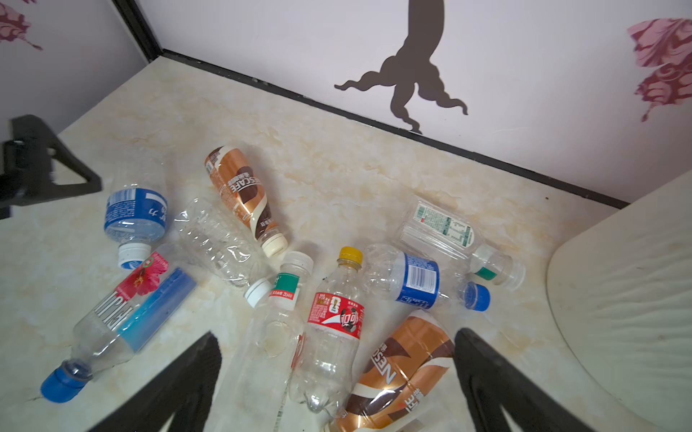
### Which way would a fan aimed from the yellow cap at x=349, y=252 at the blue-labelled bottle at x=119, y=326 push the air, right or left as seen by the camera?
left

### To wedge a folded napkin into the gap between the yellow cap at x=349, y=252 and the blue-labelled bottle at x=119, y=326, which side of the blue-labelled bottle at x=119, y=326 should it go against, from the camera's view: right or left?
right

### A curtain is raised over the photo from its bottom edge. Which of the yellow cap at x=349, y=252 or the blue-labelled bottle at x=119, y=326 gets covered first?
the blue-labelled bottle

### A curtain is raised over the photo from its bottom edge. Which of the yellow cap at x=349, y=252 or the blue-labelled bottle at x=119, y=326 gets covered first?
the blue-labelled bottle

